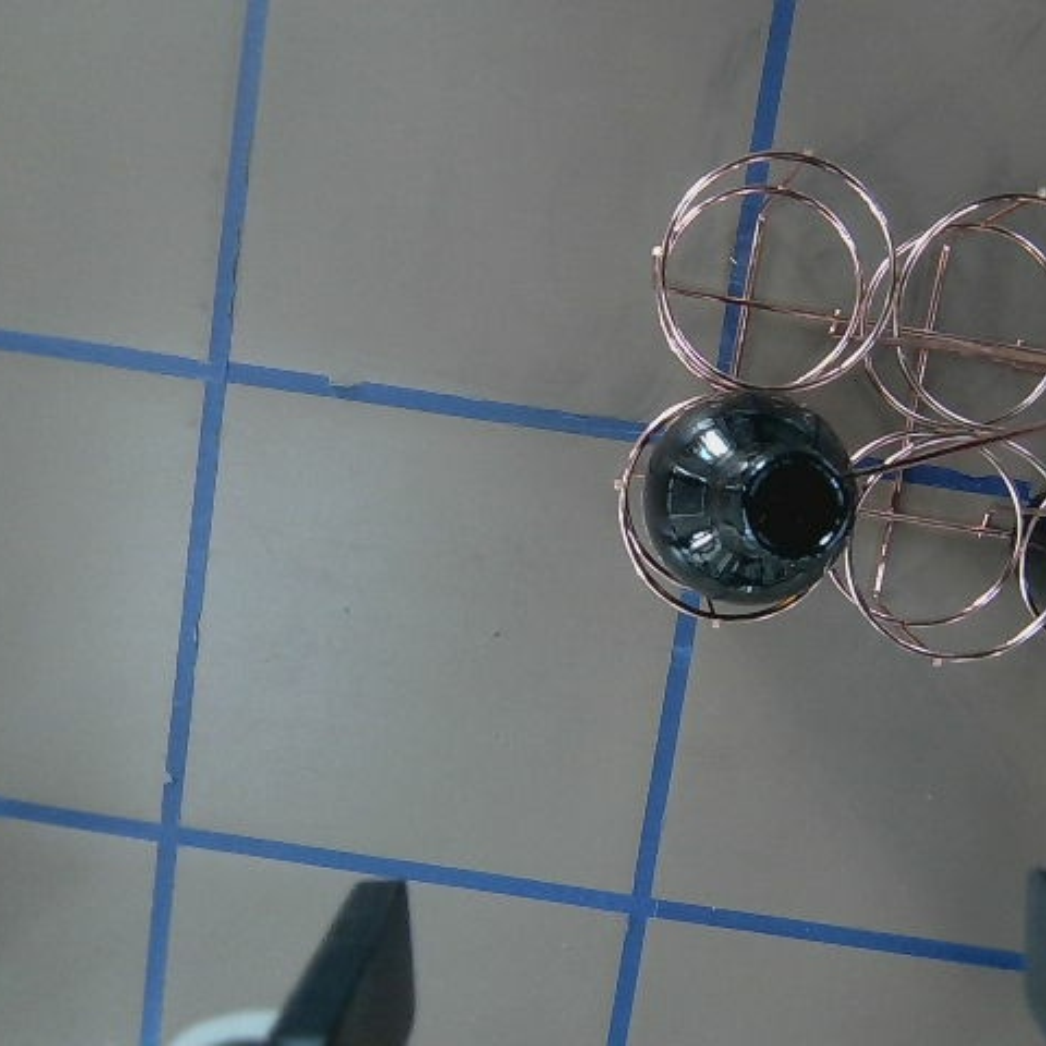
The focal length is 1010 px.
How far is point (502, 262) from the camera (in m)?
0.481
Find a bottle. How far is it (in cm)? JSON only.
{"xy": [750, 484], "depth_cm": 23.8}
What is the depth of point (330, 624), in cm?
50.3
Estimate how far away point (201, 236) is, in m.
0.482
